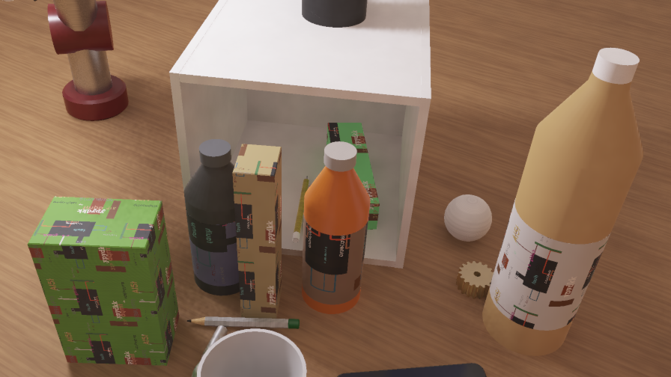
What's the distance from my viewpoint to the spot at (79, 207)?
54.7 cm.
Which of the two, the bottle @ (213, 220) or the ball @ (468, 218), is further from the camera?
The ball.
depth of the box @ (108, 279)
53.4 cm.
The spot at (284, 104) is how far from the camera?
92.4 cm.
